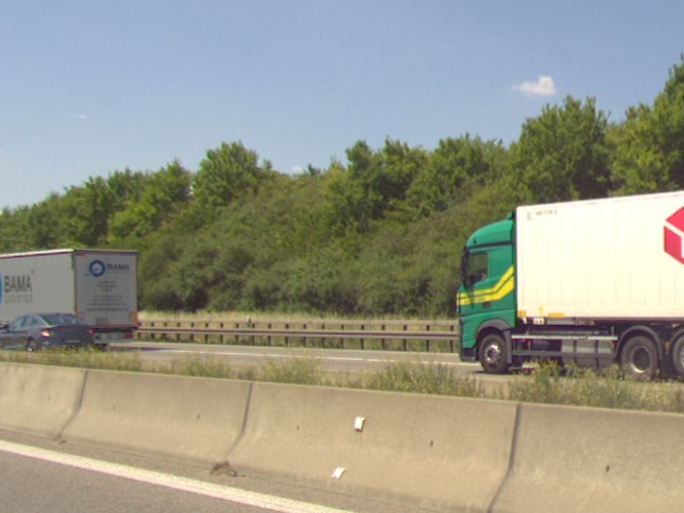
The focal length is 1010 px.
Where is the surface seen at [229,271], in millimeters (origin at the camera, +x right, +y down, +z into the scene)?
(-6938, 976, 69181)

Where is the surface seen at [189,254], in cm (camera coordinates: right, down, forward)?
(-978, -6, 7228)

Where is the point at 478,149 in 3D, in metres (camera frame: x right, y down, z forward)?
(10.36, -7.98, 76.65)

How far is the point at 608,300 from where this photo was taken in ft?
70.9

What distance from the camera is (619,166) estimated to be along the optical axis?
52168 millimetres

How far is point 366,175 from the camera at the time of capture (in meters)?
65.4

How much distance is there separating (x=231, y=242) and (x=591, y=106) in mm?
28889

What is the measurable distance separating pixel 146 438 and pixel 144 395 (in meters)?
0.61

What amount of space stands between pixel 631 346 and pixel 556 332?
2064mm

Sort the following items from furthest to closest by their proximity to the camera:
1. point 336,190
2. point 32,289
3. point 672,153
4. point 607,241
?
point 336,190
point 672,153
point 32,289
point 607,241

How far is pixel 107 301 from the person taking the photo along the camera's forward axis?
43.3 m

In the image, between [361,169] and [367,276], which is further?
[361,169]

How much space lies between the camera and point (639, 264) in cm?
2089

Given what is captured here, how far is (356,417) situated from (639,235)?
14085 mm

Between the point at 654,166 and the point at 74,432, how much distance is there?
42.5 m

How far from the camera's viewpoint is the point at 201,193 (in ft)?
276

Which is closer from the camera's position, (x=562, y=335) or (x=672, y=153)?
(x=562, y=335)

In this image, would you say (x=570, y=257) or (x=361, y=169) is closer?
(x=570, y=257)

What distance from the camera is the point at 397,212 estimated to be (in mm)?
64157

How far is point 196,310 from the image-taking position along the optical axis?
237 feet

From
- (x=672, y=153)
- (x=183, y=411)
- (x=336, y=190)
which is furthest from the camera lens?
(x=336, y=190)

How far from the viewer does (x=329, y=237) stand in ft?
214

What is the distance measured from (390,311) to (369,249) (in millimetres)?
6759
